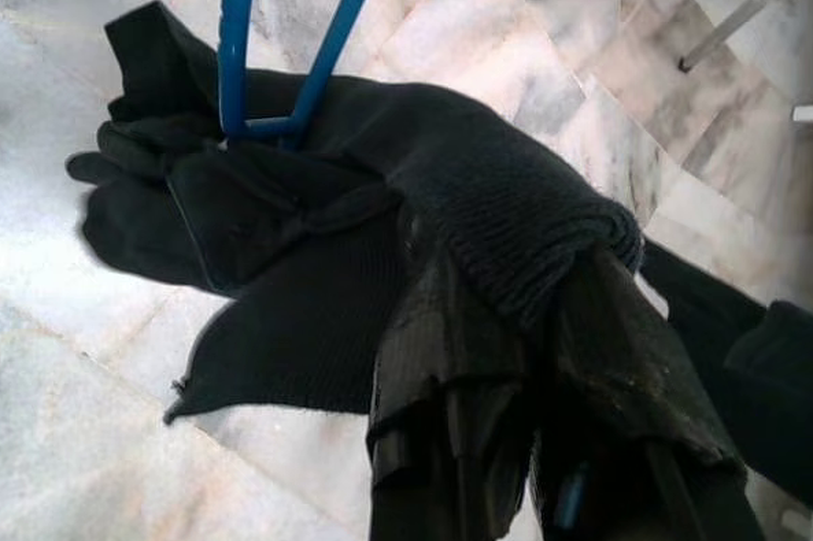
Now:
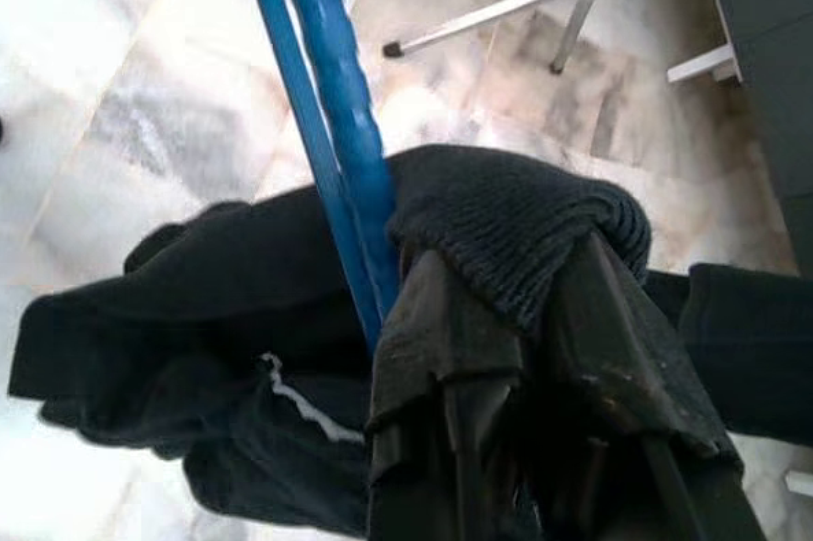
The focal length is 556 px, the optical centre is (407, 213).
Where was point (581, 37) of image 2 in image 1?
[726, 41]
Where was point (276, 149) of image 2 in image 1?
[380, 51]
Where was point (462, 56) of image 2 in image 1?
[596, 19]
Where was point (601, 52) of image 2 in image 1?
[736, 64]
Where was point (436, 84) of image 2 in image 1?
[560, 39]
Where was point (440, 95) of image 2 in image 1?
[559, 51]
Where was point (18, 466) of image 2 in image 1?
[61, 263]
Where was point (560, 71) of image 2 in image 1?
[687, 70]
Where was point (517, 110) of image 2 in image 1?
[628, 94]
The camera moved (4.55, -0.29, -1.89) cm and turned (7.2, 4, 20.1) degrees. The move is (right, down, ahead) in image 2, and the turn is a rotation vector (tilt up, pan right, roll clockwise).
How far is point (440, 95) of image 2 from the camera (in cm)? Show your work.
Match in image 1: (559, 51)
Lens distortion: small
Corrected for the turn = (559, 51) rotated by (-7.2, -4, -20.1) degrees = (465, 91)
Parallax in x = 465 - 440 = 25 px
Pixels from centre = 465 - 407 = 58 px
Depth = (focal length · move right - pixels from centre · move ahead) / parallax = (556 · 4.55 - 58 · (-1.89)) / 25 = (2529.8 - (-109.62)) / 25 = 2639.42 / 25 = 105.6 cm
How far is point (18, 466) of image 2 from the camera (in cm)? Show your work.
Match in image 1: (61, 263)
Lens distortion: small
Corrected for the turn = (61, 263) rotated by (-7.2, -4, -20.1) degrees = (47, 471)
Parallax in x = 47 - 18 = 29 px
Pixels from centre = 47 - 407 = -360 px
Depth = (focal length · move right - pixels from centre · move ahead) / parallax = (556 · 4.55 - (-360) · (-1.89)) / 29 = (2529.8 - 680.4) / 29 = 1849.4 / 29 = 63.8 cm
